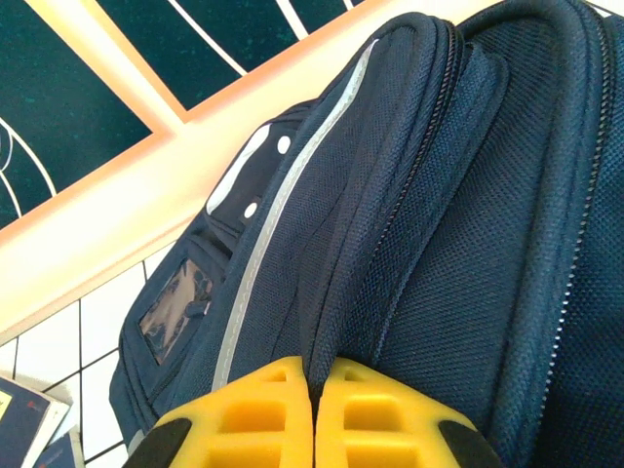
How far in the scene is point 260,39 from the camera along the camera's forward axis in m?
0.379

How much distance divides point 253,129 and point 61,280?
0.321m

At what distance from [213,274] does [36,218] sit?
259 mm

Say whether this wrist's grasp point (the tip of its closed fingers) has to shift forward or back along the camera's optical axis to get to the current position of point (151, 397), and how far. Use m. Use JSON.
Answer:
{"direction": "forward", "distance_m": 0.203}

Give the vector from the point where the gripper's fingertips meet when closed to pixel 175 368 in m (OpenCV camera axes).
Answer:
(-0.106, 0.068, 0.203)

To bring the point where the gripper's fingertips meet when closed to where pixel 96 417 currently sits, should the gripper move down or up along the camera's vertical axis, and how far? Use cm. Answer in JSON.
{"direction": "down", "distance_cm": 15.2}

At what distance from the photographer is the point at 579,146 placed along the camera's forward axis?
0.070 meters

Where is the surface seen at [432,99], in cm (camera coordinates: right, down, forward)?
(2.6, -2.9, 8.3)

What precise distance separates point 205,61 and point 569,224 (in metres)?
0.381

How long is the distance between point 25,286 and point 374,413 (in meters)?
0.562

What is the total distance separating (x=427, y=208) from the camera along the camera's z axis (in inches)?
3.27

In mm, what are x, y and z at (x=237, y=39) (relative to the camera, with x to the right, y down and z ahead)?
(-70, -191, 371)

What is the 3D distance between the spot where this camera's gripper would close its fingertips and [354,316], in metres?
0.023

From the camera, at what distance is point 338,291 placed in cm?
7.7

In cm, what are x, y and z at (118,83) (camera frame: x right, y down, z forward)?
(-18.1, -14.4, 36.1)

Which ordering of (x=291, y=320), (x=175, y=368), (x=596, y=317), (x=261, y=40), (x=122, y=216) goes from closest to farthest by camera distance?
1. (x=596, y=317)
2. (x=291, y=320)
3. (x=175, y=368)
4. (x=261, y=40)
5. (x=122, y=216)

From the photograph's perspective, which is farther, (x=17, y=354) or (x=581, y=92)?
(x=17, y=354)

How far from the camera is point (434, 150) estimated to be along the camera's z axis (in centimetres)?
8.5

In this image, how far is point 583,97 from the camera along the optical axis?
0.233ft

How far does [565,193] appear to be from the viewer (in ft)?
0.223

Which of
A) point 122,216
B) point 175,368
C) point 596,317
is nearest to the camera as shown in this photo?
point 596,317

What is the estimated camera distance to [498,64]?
3.44 inches

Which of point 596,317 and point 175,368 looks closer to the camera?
point 596,317

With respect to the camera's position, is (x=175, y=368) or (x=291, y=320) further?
(x=175, y=368)

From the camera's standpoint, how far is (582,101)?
71 mm

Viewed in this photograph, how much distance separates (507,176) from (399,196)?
0.021 metres
